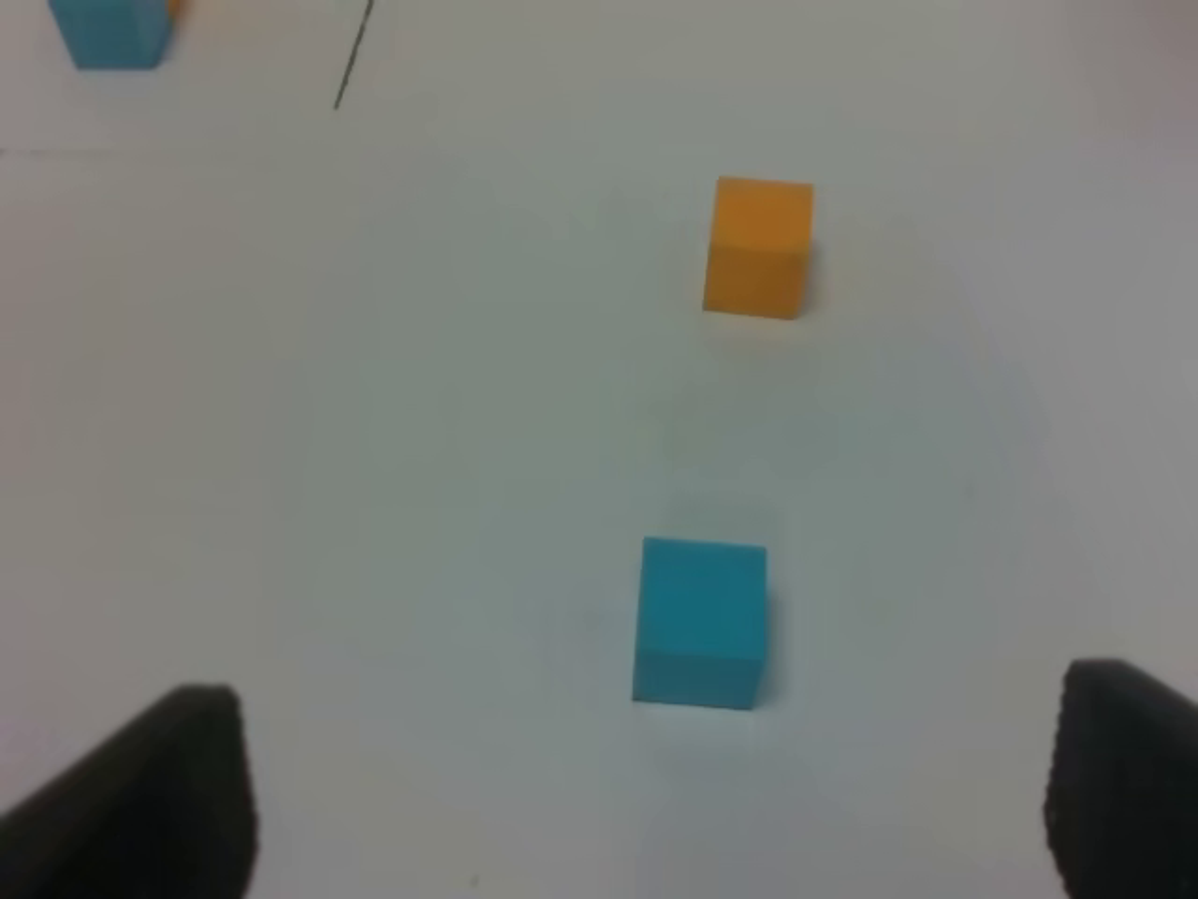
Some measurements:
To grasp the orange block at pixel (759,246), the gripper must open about 4.0 centimetres.
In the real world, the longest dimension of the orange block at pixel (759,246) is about 5.6 centimetres.
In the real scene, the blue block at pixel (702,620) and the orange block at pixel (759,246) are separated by 17.3 centimetres, point to point.
